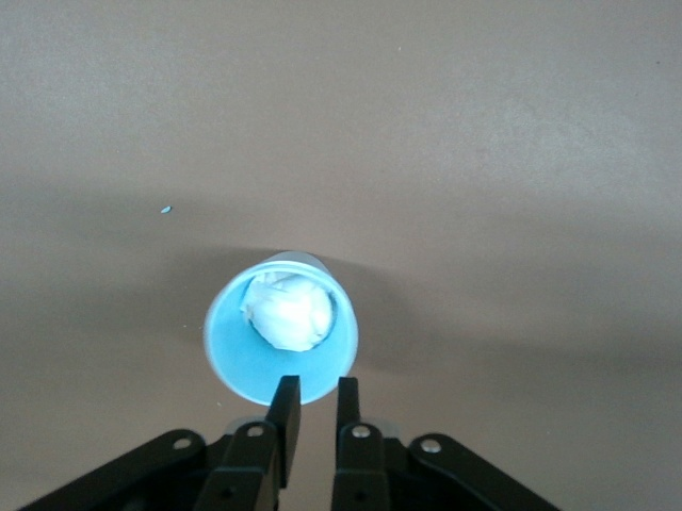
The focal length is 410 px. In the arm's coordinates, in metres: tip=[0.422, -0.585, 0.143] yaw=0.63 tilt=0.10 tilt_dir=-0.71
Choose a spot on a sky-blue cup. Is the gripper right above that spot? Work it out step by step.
Sky-blue cup: pixel (247, 362)
Spot straight below the gripper: (324, 330)
Error right in the picture ~ -0.045 m
Error up in the picture ~ -0.012 m
Picture right, in the arm's axes = (cos(yaw), sin(yaw)) = (cos(0.63), sin(0.63)) = (0.808, 0.589)
Picture up, in the arm's axes = (-sin(yaw), cos(yaw)) = (-0.589, 0.808)
Move = error right * picture right + error up * picture up = -0.045 * (0.808, 0.589) + (-0.012) * (-0.589, 0.808) = (-0.029, -0.036) m
Goal = tip + move = (0.422, -0.585) + (-0.029, -0.036) = (0.393, -0.621) m
Distance to move = sqrt((-0.029)**2 + (-0.036)**2) = 0.046 m
Lined up (within 0.02 m)? 0.046 >= 0.02, so no
